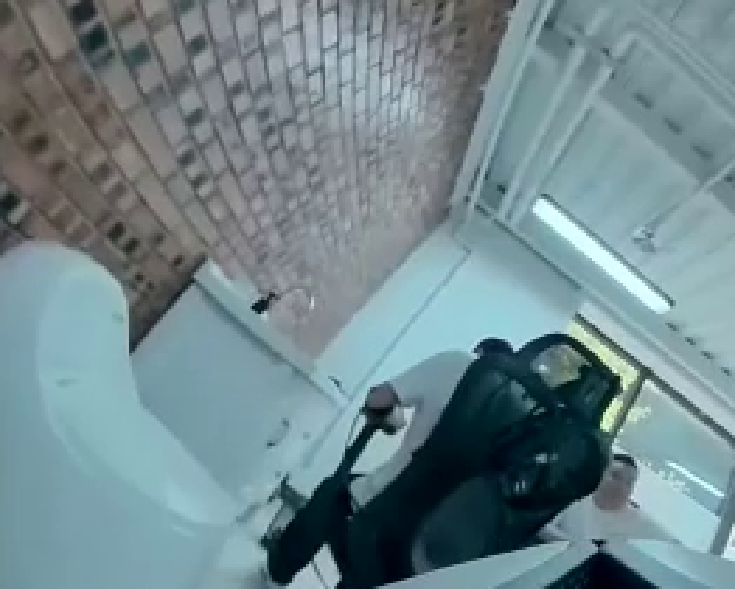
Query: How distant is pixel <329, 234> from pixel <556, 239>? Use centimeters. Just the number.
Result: 208.6
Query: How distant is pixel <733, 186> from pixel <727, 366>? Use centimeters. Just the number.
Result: 193.2
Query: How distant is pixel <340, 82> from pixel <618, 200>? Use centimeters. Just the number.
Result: 212.5
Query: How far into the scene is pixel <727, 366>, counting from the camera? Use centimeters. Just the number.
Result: 269.1
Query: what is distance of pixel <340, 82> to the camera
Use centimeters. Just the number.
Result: 138.4
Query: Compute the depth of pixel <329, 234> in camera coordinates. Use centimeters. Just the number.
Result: 212.7
